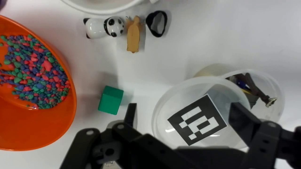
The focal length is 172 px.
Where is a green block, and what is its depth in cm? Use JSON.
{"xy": [110, 100], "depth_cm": 24.9}
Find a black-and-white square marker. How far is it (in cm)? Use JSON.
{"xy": [173, 119], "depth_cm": 21.9}
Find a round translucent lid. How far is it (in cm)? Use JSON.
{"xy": [162, 117], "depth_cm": 21.9}
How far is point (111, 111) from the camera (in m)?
0.26
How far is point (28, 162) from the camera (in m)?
0.33
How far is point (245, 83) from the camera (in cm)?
21.3
